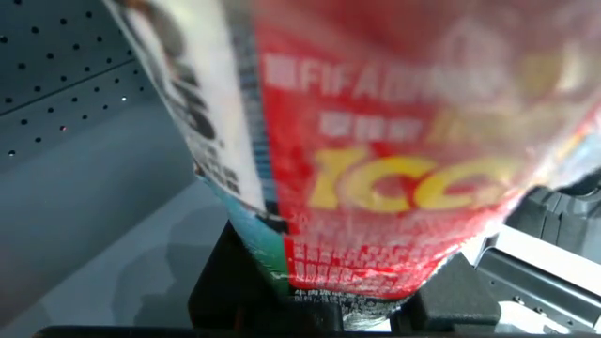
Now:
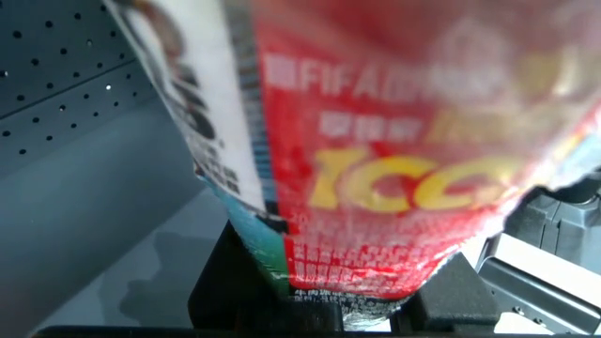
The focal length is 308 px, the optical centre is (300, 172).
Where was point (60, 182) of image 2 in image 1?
[71, 169]
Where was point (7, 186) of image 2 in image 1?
[22, 172]
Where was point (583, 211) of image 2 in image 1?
[585, 203]
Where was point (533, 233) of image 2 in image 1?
[534, 224]
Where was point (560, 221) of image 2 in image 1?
[561, 212]
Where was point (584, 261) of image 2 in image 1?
[586, 251]
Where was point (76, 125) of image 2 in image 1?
[86, 117]
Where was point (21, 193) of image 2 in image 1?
[34, 179]
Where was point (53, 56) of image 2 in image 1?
[66, 52]
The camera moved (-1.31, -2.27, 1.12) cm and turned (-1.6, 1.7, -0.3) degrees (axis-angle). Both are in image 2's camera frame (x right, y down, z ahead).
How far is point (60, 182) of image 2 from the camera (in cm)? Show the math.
Match in image 1: (71, 169)
Lens distortion: small
Corrected for the turn = (71, 169) rotated by (1.6, -1.7, 0.3) degrees = (56, 159)
Shift in y = 159 - 182 = -23 px
Pixels from centre = 159 - 172 = -13 px
Depth = (focal length · move down - pixels from centre · move ahead) / shift = (308 · (-2.27) - (-13) · 1.12) / (-23) = (-699.16 - (-14.56)) / (-23) = -684.6 / (-23) = 29.8 cm
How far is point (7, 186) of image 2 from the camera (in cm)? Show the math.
Match in image 1: (22, 172)
Lens distortion: small
Corrected for the turn = (22, 172) rotated by (1.6, -1.7, 0.3) degrees = (5, 162)
Shift in y = 162 - 186 = -24 px
Pixels from centre = 162 - 172 = -10 px
Depth = (focal length · move down - pixels from centre · move ahead) / shift = (308 · (-2.27) - (-10) · 1.12) / (-24) = (-699.16 - (-11.2)) / (-24) = -687.96 / (-24) = 28.7 cm
